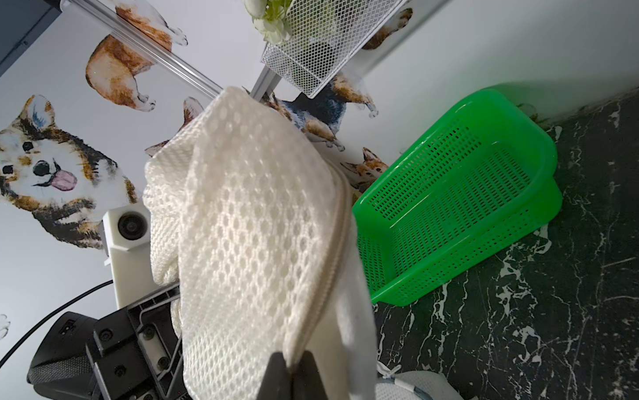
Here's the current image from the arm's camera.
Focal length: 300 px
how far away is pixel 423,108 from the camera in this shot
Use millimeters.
About 634 mm.

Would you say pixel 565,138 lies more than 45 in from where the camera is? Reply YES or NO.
NO.

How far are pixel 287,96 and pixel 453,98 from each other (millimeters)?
~394 mm

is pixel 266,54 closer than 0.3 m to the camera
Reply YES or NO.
NO.

